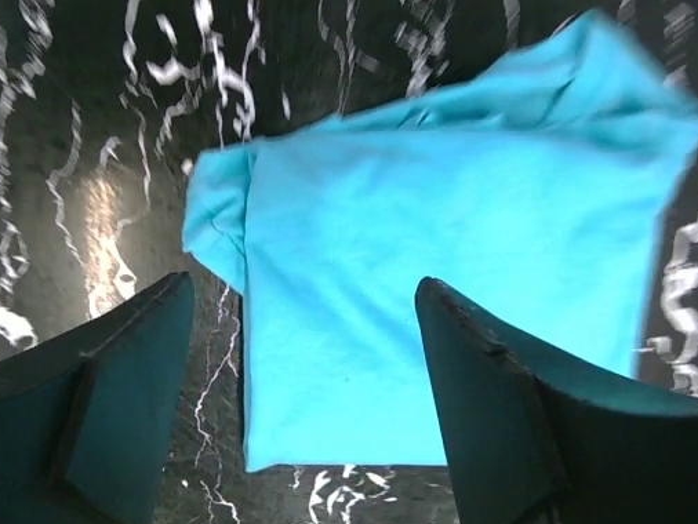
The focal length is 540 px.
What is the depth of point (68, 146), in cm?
26.5
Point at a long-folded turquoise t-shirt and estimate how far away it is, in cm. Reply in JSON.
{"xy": [517, 185], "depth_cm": 26.6}
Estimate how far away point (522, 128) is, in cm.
28.8
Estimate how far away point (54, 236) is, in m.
0.270
